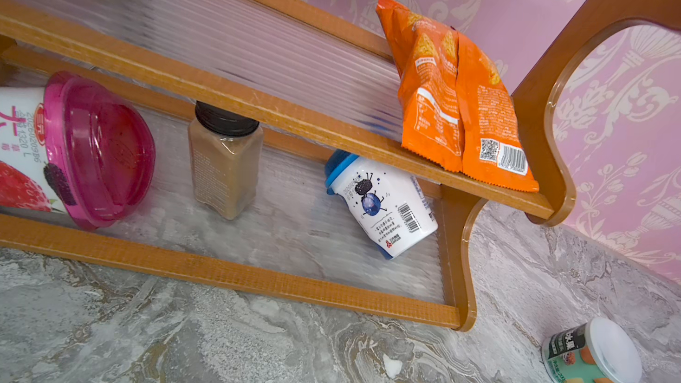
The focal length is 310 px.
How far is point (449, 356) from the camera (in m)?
0.330
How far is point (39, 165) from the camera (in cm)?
19.4
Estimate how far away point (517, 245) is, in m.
0.478
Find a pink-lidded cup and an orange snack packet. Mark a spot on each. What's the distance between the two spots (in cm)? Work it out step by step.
Pink-lidded cup: pixel (54, 148), depth ≈ 19.0 cm
Orange snack packet: pixel (422, 40), depth ≈ 21.6 cm
Gap across the image ≈ 24.2 cm
Depth gap = 21.6 − 19.0 = 2.6 cm
Total distance = √(gap across the image² + depth gap²) = √(24.2² + 2.6²) = 24.3 cm
